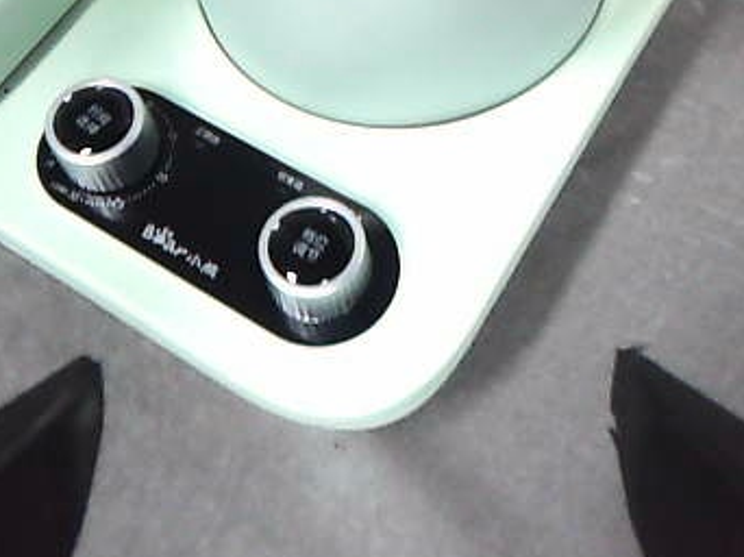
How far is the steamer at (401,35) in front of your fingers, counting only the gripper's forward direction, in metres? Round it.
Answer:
about 0.17 meters
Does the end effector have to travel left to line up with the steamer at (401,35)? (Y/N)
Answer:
N
